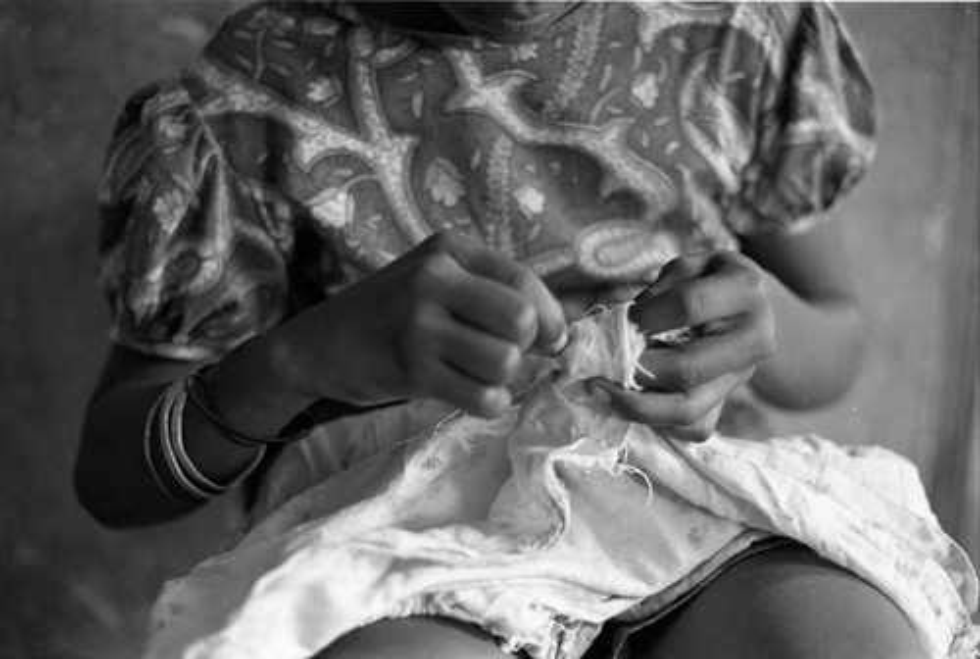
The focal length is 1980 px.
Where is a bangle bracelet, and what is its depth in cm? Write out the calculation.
Position in the image: (222, 424)
Opposite edges: (185, 387), (289, 442)
Span in the image = sqrt((289 - 185)^2 + (442 - 387)^2) = 118 px
True span: about 6.5 cm
Distance = focal length * true span / span in the image = 1980 * 6.5 / 118 = 109.1 cm
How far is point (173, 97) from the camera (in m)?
1.162
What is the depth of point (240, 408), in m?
1.078
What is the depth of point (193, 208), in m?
1.148
